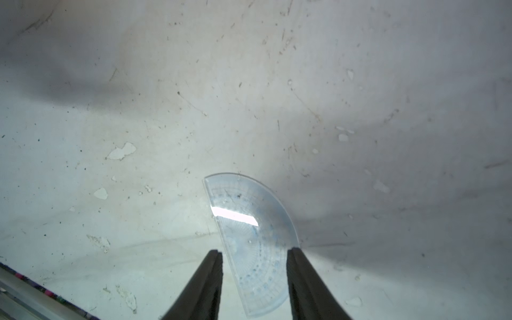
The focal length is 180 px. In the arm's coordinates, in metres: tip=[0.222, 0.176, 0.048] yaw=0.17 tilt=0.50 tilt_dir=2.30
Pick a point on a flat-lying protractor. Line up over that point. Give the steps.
Flat-lying protractor: at (249, 240)
Where the gripper would land: (268, 228)
Offset right in the picture ≈ -0.014 m
Offset up in the picture ≈ -0.011 m
Picture right, in the arm's axes = (cos(yaw), sin(yaw)) = (cos(0.17), sin(0.17)) = (0.986, 0.169)
Picture up, in the arm's axes = (-sin(yaw), cos(yaw)) = (-0.169, 0.986)
Move = offset right × picture right + offset up × picture up = -0.014 × (0.986, 0.169) + (-0.011) × (-0.169, 0.986) = (-0.012, -0.013) m
New position = tip + move = (0.222, 0.176) + (-0.012, -0.013) = (0.210, 0.163) m
Distance to move = √((-0.012)² + (-0.013)²) = 0.018 m
Lined up already (within 0.02 m)? 0.018 < 0.02, so yes
